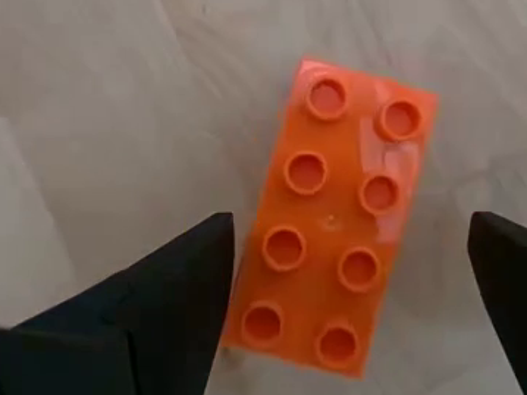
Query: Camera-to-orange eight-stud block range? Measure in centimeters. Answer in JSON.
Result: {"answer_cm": 9.4}
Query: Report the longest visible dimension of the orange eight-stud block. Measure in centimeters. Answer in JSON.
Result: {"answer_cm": 5.9}
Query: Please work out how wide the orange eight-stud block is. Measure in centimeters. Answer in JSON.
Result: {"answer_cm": 2.9}
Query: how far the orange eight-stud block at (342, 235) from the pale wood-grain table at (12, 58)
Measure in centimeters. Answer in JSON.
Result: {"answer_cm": 8.9}
